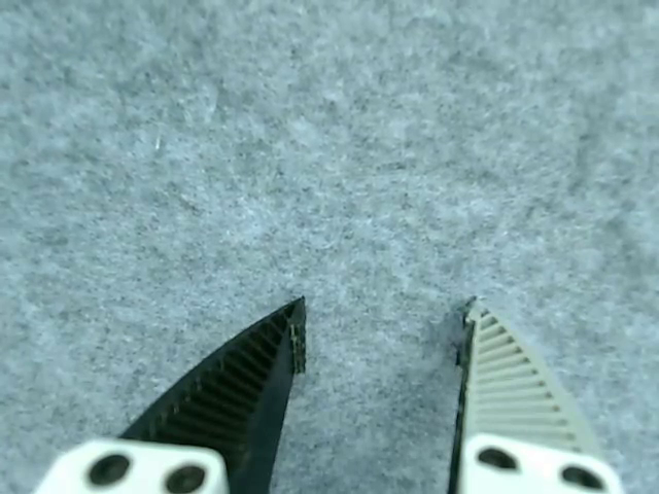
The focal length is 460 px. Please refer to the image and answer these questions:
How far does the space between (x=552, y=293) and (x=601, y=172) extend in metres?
0.033

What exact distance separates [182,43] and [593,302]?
122mm

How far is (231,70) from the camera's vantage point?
106 mm

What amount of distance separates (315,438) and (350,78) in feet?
0.343

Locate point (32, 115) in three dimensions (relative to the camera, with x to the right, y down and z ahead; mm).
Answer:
(-71, -32, 111)

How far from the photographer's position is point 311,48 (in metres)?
0.104

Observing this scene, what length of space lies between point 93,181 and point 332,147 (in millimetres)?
60

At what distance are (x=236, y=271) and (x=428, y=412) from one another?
0.071m

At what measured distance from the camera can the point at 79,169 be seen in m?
0.115

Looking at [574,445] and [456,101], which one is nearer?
[574,445]

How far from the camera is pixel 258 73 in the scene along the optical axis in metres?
0.106

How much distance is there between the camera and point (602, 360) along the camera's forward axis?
0.133m

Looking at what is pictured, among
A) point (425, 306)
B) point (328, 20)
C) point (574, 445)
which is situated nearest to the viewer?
point (574, 445)

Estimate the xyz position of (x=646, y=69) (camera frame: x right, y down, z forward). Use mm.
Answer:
(71, -40, 104)

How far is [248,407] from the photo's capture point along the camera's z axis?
9.2 centimetres

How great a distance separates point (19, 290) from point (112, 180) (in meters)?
0.045

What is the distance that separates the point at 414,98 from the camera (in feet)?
0.352

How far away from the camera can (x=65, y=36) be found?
0.105 meters

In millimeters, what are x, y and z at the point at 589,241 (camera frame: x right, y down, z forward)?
(67, -2, 120)

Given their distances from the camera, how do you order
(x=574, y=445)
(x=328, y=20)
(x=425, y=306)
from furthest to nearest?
(x=425, y=306), (x=328, y=20), (x=574, y=445)

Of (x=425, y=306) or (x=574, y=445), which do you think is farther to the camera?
(x=425, y=306)

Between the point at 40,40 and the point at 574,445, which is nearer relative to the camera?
the point at 574,445

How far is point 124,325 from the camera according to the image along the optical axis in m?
0.131
